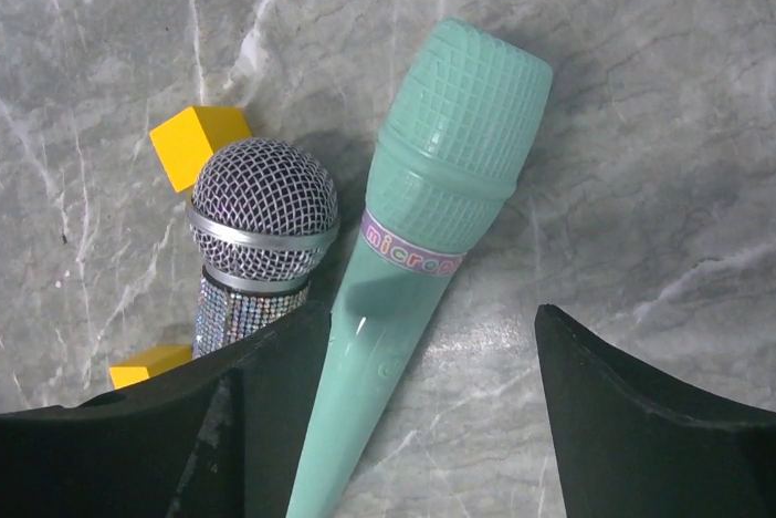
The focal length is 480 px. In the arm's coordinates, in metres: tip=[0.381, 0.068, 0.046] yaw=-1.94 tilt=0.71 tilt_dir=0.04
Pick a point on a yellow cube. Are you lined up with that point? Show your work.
Yellow cube: pixel (202, 127)
Where the gripper would land if it went straight down: (438, 302)
Error right in the image: about -0.090 m
Error up in the image: about 0.056 m
Image right, in the arm's axes = (cos(yaw), sin(yaw)) = (cos(-1.94), sin(-1.94)) = (-0.361, -0.933)
Image up, in the arm's axes = (-sin(yaw), cos(yaw)) = (0.933, -0.361)
Move = error right * image right + error up * image up = -0.090 * (-0.361, -0.933) + 0.056 * (0.933, -0.361) = (0.085, 0.064) m
Goal = tip + move = (0.381, 0.068) + (0.085, 0.064) = (0.466, 0.132) m
Distance to move = sqrt(0.085^2 + 0.064^2) = 0.106 m
Lined up (within 0.02 m)? 0.106 >= 0.02, so no
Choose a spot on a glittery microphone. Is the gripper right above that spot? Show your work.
Glittery microphone: pixel (261, 208)
Where the gripper would land if it went straight down: (438, 302)
Error right in the image: about -0.051 m
Error up in the image: about 0.030 m
Image right, in the arm's axes = (cos(yaw), sin(yaw)) = (cos(-1.94), sin(-1.94)) = (-0.361, -0.933)
Image up, in the arm's axes = (-sin(yaw), cos(yaw)) = (0.933, -0.361)
Move = error right * image right + error up * image up = -0.051 * (-0.361, -0.933) + 0.030 * (0.933, -0.361) = (0.046, 0.037) m
Goal = tip + move = (0.381, 0.068) + (0.046, 0.037) = (0.427, 0.105) m
Distance to move = sqrt(0.046^2 + 0.037^2) = 0.059 m
Lined up (within 0.02 m)? 0.059 >= 0.02, so no
